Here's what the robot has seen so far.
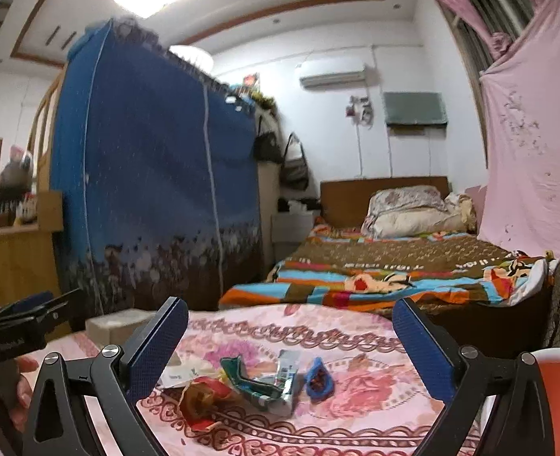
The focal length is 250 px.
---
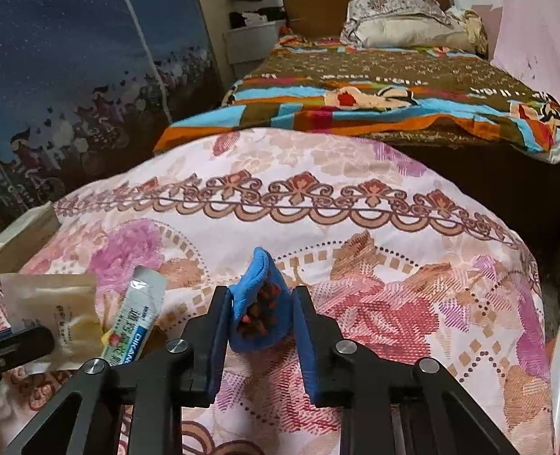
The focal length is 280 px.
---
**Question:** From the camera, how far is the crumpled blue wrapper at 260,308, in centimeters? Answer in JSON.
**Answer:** {"estimate_cm": 10.9}

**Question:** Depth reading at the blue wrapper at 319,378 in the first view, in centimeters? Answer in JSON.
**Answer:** {"estimate_cm": 21.1}

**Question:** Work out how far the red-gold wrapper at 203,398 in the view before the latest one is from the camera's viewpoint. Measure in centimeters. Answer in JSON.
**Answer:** {"estimate_cm": 17.1}

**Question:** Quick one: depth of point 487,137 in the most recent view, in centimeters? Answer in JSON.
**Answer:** {"estimate_cm": 42.3}

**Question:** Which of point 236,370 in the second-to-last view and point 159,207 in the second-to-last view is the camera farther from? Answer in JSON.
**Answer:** {"estimate": "point 159,207 in the second-to-last view"}

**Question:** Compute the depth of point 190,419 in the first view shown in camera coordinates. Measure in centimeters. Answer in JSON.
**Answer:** {"estimate_cm": 15.3}

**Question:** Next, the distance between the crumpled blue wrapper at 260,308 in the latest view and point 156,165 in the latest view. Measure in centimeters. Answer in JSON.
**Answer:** {"estimate_cm": 21.6}

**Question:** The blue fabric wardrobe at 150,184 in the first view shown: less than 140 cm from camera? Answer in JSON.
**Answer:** {"estimate": true}

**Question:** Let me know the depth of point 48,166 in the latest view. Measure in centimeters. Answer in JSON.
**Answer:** {"estimate_cm": 60.1}

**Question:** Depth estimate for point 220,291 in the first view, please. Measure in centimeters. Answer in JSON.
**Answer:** {"estimate_cm": 139.7}

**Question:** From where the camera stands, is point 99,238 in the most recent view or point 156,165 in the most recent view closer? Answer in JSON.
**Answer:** {"estimate": "point 99,238 in the most recent view"}

